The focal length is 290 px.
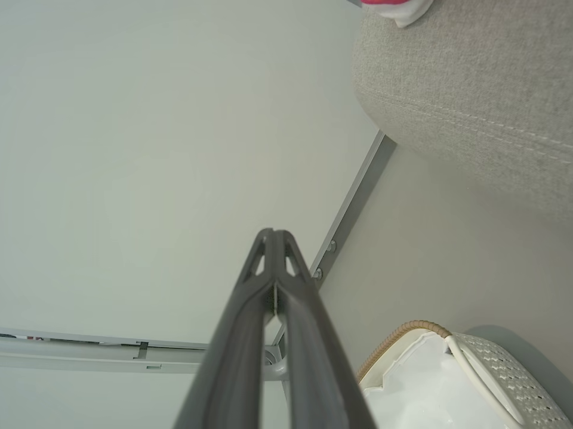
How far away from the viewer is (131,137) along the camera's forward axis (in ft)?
1.82

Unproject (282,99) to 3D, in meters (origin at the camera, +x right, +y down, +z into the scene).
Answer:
(-0.008, -0.235, 0.599)

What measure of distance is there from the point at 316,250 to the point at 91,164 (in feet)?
1.89

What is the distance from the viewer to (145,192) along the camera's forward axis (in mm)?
616

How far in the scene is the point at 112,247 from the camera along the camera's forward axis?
0.66 m

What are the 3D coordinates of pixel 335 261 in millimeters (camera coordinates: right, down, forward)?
(143, 141, 878)

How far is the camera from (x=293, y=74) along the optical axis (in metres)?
0.58

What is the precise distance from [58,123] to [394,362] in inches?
28.22

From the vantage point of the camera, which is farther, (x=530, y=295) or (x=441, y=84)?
(x=530, y=295)

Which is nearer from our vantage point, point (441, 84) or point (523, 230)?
point (441, 84)

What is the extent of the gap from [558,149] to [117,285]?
822mm

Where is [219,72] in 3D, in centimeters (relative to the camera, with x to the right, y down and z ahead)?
(-12.8, -27.0, 54.5)

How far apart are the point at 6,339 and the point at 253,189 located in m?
0.73

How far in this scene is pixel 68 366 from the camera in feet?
2.20

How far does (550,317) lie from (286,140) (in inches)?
20.46

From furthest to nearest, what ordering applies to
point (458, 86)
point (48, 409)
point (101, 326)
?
point (101, 326) > point (48, 409) > point (458, 86)

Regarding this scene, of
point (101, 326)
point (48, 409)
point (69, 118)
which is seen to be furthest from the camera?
point (101, 326)

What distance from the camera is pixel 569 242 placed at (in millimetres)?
394

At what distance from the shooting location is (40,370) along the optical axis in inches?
25.03

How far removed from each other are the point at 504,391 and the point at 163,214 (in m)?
0.64

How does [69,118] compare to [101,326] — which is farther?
[101,326]

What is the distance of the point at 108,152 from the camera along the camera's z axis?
55.5 centimetres

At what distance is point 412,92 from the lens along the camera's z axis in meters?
0.24
